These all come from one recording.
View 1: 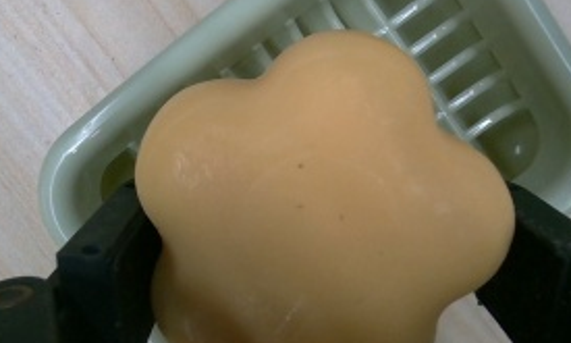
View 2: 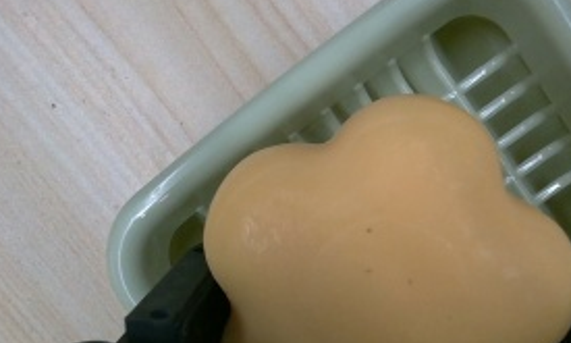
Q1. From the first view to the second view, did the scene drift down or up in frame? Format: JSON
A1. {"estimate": "down"}

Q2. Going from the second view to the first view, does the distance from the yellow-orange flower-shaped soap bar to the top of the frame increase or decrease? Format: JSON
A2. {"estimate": "decrease"}

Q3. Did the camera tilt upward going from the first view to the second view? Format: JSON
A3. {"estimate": "yes"}

